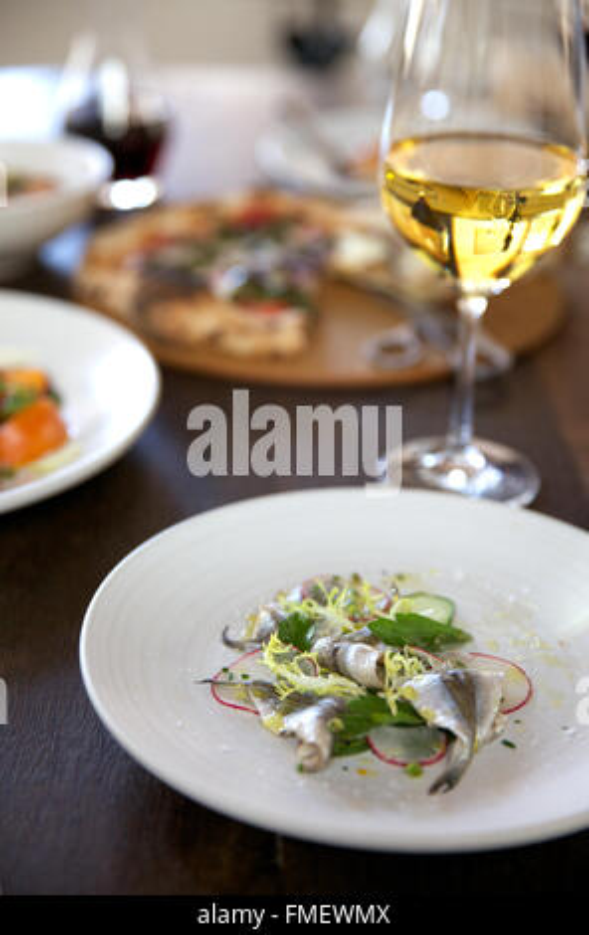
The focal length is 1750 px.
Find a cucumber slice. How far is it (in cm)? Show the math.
Location: (426, 605)
Opposite edges: (396, 601), (454, 611)
Span in the image = sqrt((454 - 396)**2 + (611 - 601)**2) = 59 px
Real span ~ 2.8 cm
Distance from the camera = focal length * real span / span in the image = 1750 * 2.8 / 59 = 83.1 cm
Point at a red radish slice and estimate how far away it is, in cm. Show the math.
Location: (408, 745)
Opposite edges: (369, 743), (446, 747)
Span in the image = sqrt((446 - 369)**2 + (747 - 743)**2) = 77 px
Real span ~ 3.4 cm
Distance from the camera = focal length * real span / span in the image = 1750 * 3.4 / 77 = 77.3 cm
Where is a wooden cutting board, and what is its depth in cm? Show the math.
Location: (363, 323)
Opposite edges: (164, 363), (562, 311)
Span in the image = sqrt((562 - 164)**2 + (363 - 311)**2) = 401 px
Real span ~ 27.2 cm
Distance from the camera = focal length * real span / span in the image = 1750 * 27.2 / 401 = 118.7 cm
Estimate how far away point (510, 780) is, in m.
0.76
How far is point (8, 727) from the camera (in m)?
0.82
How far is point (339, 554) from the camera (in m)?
0.89
